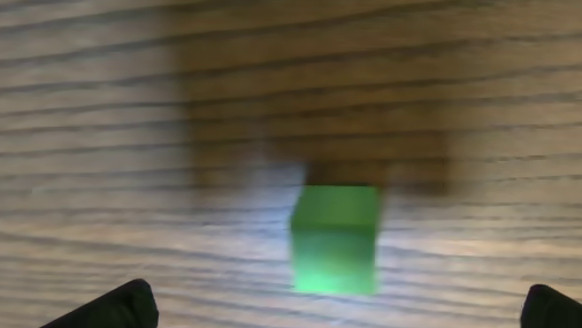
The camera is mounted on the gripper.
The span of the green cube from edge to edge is 2.5 centimetres.
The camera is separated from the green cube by 11.2 centimetres.
